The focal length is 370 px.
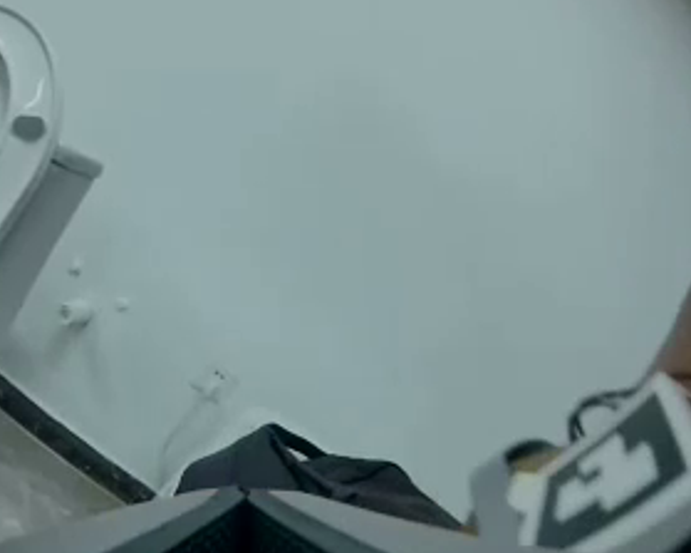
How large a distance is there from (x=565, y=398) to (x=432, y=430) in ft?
1.351

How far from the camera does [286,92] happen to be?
78.3cm

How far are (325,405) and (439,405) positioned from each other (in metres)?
0.287

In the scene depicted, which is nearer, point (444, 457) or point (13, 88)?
point (13, 88)

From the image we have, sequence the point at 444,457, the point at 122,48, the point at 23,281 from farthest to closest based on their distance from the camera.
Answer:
the point at 444,457, the point at 122,48, the point at 23,281

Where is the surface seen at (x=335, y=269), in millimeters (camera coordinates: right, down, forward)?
(-21, -17, 834)

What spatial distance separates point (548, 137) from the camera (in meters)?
0.928

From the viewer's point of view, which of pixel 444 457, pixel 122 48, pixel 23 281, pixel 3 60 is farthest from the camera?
pixel 444 457

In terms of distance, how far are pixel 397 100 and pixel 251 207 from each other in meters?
0.411

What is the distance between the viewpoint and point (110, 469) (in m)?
0.749

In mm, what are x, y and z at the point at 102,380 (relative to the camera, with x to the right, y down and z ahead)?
(-567, 249, 737)

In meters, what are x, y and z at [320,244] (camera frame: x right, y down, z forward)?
(-0.052, -0.071, 0.823)

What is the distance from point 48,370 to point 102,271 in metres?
0.305

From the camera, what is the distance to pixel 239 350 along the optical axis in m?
0.802

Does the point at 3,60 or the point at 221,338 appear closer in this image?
the point at 3,60

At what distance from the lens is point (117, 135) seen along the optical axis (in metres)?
0.704

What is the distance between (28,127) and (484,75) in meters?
0.948

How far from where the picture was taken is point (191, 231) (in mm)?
760

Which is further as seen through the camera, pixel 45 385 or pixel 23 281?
pixel 45 385

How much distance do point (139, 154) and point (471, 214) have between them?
76.4 cm

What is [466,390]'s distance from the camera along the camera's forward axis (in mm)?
930

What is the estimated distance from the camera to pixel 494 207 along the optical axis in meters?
0.904

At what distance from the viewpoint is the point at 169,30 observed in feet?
2.335
